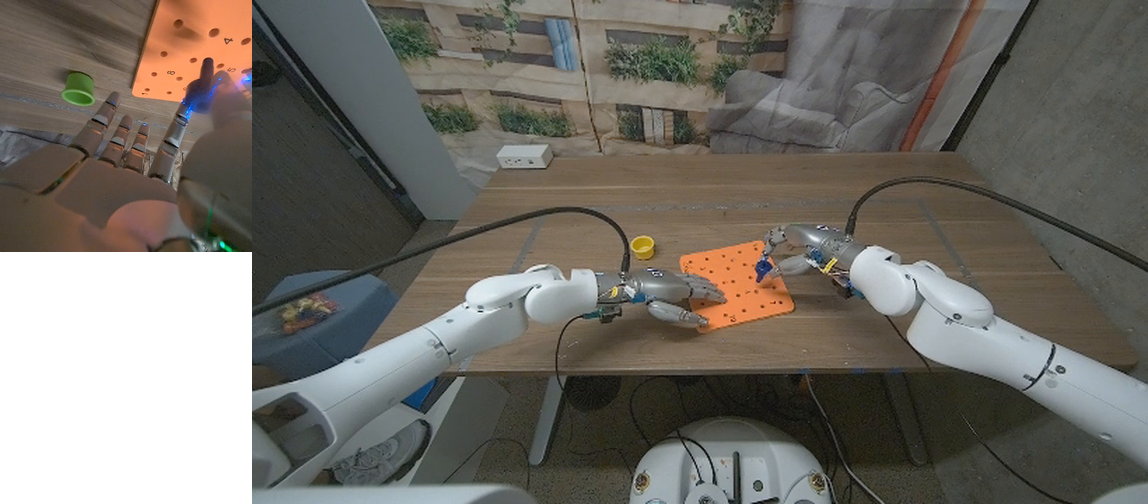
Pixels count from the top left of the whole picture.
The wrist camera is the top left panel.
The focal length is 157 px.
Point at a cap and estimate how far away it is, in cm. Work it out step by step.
Position in the image: (78, 87)
Edges: (75, 104), (86, 73)
Span in pixels = √((86 - 75)² + (104 - 73)²) = 33 px
Actual span ≈ 5.3 cm
Distance = focal length · actual span / span in pixels = 157 · 5.3 / 33 = 25.2 cm
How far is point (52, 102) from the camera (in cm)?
33.9
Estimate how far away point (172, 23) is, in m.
0.156
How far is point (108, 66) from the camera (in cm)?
22.9
